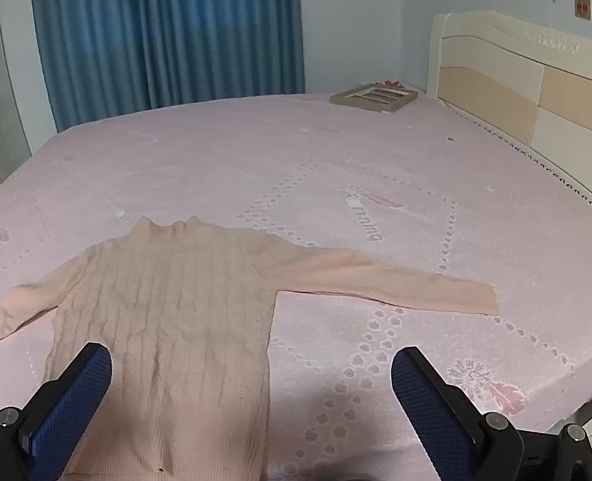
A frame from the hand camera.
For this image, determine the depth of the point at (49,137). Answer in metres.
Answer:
2.04
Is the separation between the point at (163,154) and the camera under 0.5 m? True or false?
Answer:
false
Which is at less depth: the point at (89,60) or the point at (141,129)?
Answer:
point at (141,129)
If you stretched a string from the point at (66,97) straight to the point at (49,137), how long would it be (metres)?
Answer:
0.40
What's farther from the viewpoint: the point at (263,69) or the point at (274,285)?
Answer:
point at (263,69)
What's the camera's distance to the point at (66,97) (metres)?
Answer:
1.87
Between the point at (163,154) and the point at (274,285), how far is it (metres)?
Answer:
0.72
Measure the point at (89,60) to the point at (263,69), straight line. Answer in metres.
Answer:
1.25
